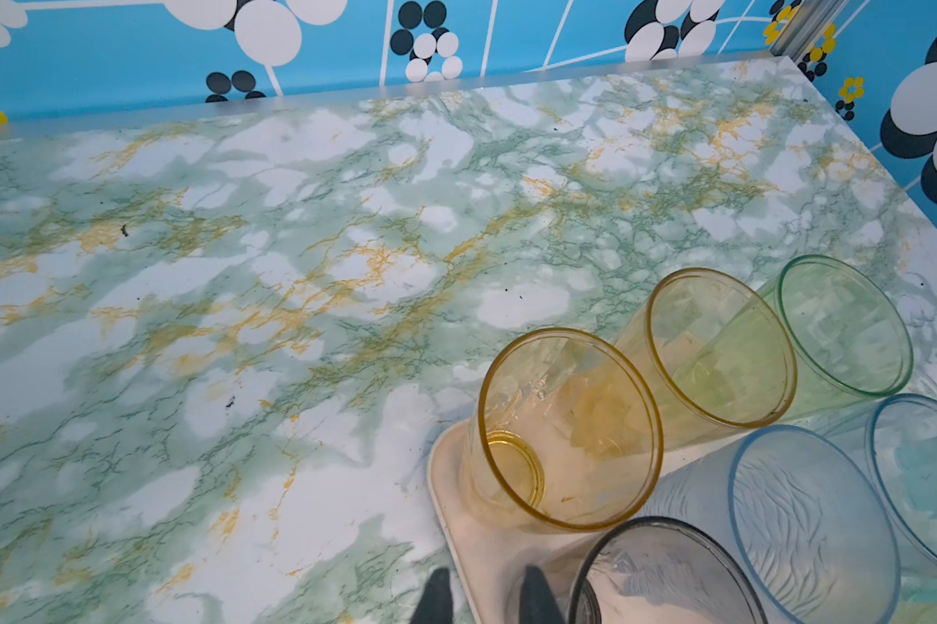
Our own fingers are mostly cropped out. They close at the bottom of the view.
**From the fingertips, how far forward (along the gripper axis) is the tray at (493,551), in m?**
Approximately 0.143 m.

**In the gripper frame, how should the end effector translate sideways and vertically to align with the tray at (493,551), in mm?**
Shift 11 mm to the right and 165 mm down.

